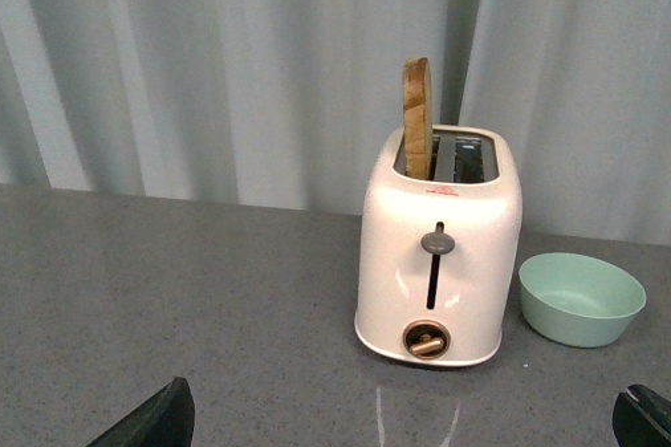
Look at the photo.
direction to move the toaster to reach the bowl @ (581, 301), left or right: right
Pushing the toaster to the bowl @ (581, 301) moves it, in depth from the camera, farther
